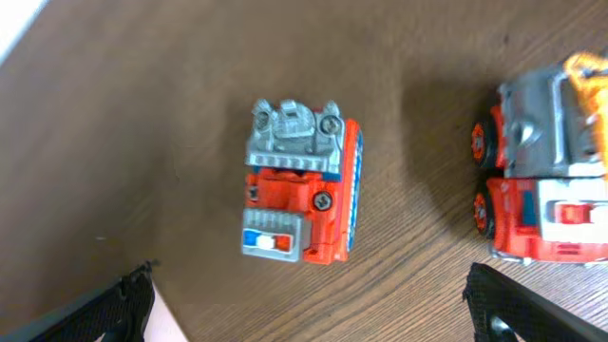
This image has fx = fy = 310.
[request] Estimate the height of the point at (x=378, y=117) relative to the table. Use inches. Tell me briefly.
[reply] It's 0.0in up.
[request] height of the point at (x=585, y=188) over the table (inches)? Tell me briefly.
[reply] Its height is 2.8in.
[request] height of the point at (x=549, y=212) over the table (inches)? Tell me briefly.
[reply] It's 2.6in up.
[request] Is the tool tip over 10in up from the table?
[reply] no
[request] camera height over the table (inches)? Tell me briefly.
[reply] The camera is at 8.9in.
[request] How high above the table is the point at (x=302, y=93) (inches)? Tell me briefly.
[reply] It's 0.0in up.
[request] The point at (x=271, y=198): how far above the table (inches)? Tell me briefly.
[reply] It's 2.5in up.
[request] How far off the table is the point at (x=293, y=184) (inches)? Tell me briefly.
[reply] It's 2.6in up.
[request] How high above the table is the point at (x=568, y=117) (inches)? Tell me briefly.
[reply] It's 2.7in up.
